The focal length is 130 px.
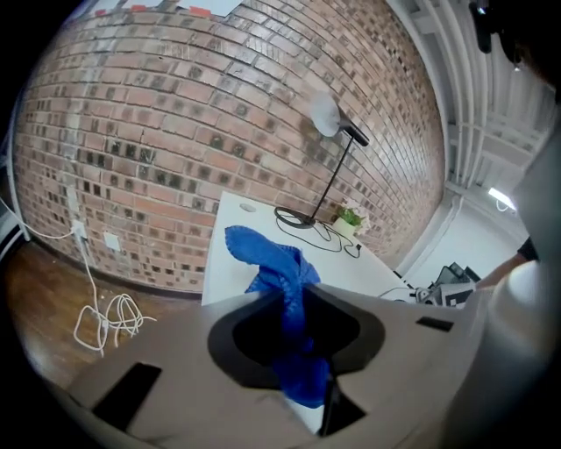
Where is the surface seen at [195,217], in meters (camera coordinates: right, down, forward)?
(-0.379, -0.004, 0.454)

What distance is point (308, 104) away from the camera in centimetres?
40.3

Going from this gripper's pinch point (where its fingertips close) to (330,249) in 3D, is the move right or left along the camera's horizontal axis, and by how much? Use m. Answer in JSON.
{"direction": "right", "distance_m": 0.131}

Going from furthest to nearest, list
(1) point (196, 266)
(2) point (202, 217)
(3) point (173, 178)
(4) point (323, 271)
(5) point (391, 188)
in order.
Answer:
(5) point (391, 188), (1) point (196, 266), (2) point (202, 217), (3) point (173, 178), (4) point (323, 271)

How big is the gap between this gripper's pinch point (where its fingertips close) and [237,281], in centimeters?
12.3

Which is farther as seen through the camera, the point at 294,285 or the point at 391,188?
the point at 391,188

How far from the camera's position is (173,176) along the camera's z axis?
0.352 m

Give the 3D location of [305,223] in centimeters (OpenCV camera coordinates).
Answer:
(5.6, 1.8, 53.4)

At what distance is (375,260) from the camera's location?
23.84 inches

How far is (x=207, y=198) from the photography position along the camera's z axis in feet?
1.444

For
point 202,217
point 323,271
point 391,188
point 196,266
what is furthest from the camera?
point 391,188

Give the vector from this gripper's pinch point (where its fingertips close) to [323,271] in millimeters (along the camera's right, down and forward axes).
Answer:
(72, 81, 208)

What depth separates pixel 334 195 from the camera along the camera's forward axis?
67.9 centimetres

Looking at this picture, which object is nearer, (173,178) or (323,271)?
(323,271)

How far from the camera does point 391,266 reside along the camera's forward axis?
7.281 feet

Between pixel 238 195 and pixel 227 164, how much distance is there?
12.3cm

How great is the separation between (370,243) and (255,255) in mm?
1347

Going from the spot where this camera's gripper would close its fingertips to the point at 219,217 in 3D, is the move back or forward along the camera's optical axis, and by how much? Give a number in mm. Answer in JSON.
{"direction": "forward", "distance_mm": 190}

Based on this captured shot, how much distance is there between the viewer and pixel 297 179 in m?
0.550

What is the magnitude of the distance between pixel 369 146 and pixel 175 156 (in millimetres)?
870

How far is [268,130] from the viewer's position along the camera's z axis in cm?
40.9

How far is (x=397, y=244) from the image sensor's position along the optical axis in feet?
5.394

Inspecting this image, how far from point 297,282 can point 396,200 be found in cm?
132.2

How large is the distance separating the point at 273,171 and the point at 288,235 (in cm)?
26.0

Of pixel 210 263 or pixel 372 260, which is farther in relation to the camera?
pixel 372 260

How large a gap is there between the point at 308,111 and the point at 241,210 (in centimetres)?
44.3

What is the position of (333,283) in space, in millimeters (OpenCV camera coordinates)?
(101, 157, 291)
